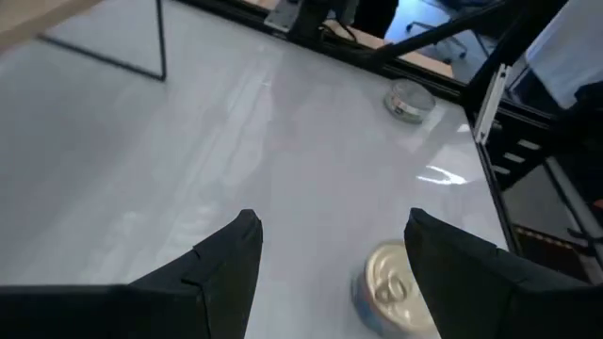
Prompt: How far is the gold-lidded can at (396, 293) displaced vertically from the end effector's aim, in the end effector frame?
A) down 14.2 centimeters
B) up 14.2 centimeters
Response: A) down 14.2 centimeters

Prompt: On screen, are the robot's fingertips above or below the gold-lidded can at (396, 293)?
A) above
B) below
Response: A) above

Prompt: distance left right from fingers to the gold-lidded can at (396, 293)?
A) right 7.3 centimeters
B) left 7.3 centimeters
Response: A) right 7.3 centimeters

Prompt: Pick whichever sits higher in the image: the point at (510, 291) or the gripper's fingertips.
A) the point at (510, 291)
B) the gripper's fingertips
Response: B) the gripper's fingertips

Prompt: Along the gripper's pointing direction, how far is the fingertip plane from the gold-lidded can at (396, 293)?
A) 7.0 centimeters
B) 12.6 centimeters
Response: B) 12.6 centimeters

